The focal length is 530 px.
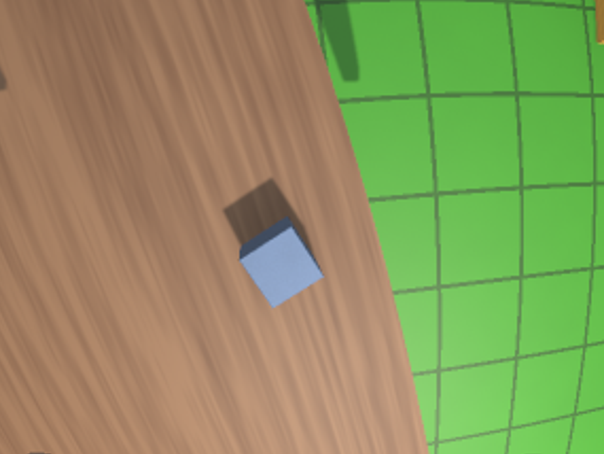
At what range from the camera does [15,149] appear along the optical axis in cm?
19.0

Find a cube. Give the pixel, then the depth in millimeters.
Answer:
[280, 262], 186 millimeters

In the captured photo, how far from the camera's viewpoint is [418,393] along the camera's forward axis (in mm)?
228

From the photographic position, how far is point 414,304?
219mm

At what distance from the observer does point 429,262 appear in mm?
216

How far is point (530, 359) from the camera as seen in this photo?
0.230 m

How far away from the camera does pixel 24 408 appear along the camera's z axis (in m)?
0.211

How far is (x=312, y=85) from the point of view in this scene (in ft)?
0.646

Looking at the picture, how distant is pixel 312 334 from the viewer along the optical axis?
8.50 inches
